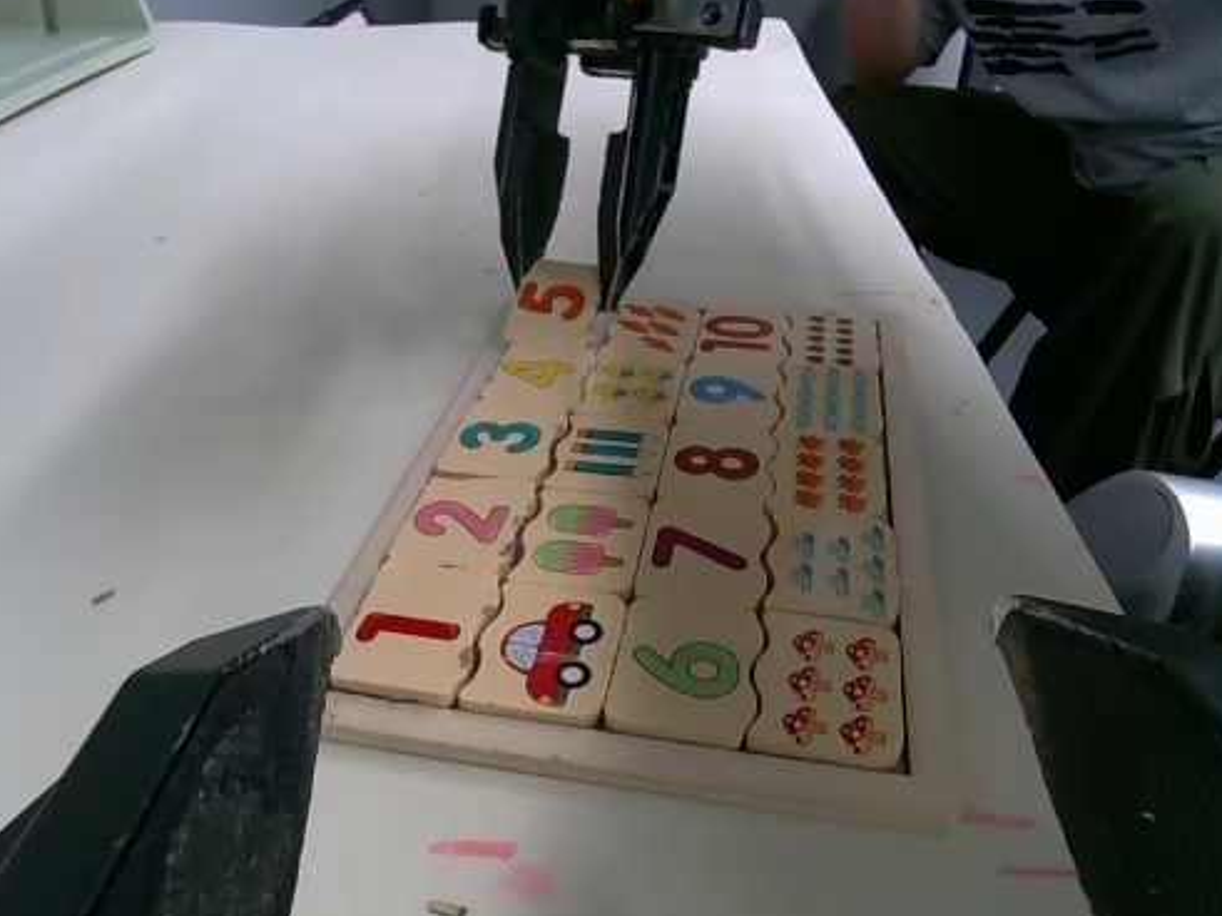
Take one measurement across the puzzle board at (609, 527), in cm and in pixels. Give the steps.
Real span ≈ 12.9 cm
Edges: (395, 495), (932, 576)
Span in pixels = √((932 − 395)² + (576 − 495)²) = 543 px
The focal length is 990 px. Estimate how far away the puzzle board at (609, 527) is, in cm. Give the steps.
Distance from the camera = focal length × real span / span in pixels = 990 × 12.9 / 543 = 23.5 cm
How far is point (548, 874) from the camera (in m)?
0.16
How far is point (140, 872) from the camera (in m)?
0.06
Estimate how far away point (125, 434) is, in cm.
27.7
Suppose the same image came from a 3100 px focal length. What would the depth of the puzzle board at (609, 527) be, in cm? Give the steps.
Distance from the camera = focal length × real span / span in pixels = 3100 × 12.9 / 543 = 73.6 cm
